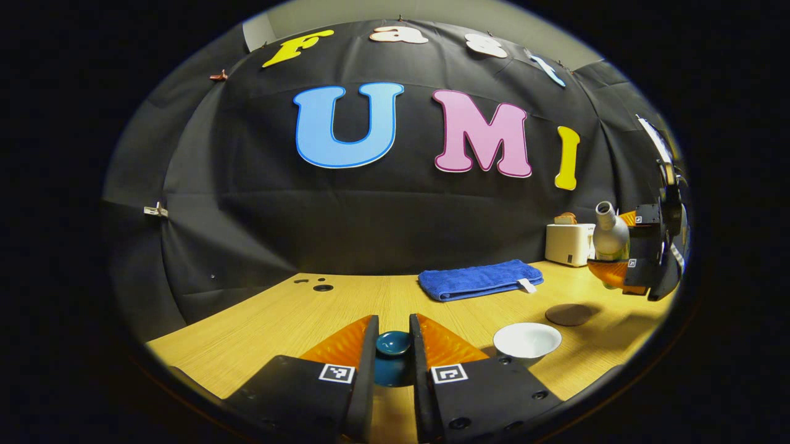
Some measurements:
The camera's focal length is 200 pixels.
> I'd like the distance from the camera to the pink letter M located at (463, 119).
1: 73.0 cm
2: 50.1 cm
2
